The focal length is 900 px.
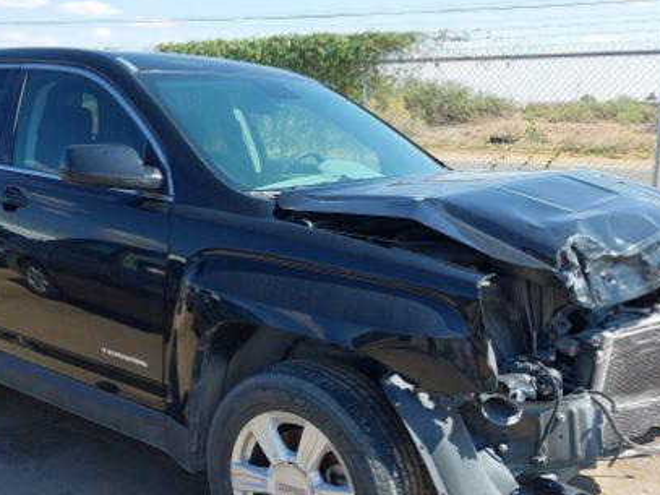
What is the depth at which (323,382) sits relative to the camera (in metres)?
3.03

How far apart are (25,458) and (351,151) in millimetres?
2189

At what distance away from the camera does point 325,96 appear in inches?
190

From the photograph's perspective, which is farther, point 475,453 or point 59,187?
point 59,187

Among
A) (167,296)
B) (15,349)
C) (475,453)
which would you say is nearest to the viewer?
(475,453)

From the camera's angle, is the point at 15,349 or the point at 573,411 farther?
the point at 15,349

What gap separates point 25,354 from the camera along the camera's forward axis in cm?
411

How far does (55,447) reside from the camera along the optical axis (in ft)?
14.5

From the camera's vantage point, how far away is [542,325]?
3.19 m

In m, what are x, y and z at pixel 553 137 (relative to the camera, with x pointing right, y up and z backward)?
(3.41, 1.68, -14.15)

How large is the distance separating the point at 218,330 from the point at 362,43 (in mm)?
19442

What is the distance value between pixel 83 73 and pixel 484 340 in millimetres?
2261

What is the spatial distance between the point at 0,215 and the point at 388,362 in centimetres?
214

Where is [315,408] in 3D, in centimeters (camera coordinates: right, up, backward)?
(-5, -54, -298)

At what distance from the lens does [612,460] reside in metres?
3.45

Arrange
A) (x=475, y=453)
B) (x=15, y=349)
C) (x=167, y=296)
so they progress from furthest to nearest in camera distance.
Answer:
(x=15, y=349), (x=167, y=296), (x=475, y=453)

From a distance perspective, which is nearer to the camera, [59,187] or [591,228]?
[591,228]

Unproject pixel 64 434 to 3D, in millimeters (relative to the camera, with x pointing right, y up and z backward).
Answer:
(-1396, -978, -4589)

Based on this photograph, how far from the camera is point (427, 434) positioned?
9.24 feet

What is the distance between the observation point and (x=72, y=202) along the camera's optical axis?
3.77 metres

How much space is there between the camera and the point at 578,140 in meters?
16.4

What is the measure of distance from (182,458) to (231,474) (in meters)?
0.33

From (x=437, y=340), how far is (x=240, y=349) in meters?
0.89
